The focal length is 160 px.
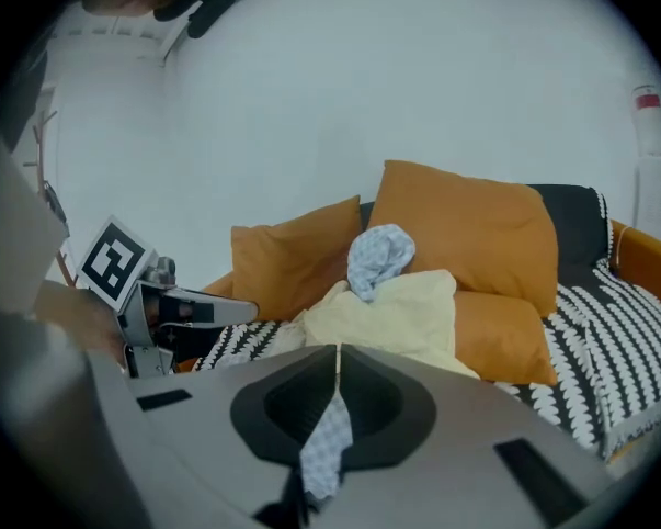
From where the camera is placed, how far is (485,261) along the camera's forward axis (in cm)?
23.2

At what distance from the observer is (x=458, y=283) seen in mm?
252

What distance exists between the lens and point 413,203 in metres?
0.33

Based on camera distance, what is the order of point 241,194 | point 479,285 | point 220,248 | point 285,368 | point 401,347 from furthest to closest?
point 220,248 → point 241,194 → point 479,285 → point 401,347 → point 285,368

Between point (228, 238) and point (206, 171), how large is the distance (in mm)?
454

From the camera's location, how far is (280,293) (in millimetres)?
482

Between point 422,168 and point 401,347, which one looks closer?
point 401,347

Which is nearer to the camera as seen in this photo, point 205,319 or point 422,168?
point 205,319

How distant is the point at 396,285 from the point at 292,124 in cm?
72.3

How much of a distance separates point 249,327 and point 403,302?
0.48 metres

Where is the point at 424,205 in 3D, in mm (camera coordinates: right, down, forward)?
(202, -126, 313)

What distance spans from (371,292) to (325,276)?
20.7cm

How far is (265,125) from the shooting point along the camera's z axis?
58.5 centimetres

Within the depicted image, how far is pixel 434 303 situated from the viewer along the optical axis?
0.21 m

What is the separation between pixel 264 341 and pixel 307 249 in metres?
0.29

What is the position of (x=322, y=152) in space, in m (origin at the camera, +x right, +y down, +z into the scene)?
(-0.033, -0.431, 0.562)

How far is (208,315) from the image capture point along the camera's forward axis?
5.32 inches

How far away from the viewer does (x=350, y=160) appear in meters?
0.54

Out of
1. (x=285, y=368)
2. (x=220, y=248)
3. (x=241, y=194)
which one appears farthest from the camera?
(x=220, y=248)

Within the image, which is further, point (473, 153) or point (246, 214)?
point (246, 214)

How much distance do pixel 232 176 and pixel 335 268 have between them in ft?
2.58

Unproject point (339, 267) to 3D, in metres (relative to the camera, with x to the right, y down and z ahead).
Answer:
(0.025, 0.008, 0.474)

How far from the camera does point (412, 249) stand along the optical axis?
0.871 ft
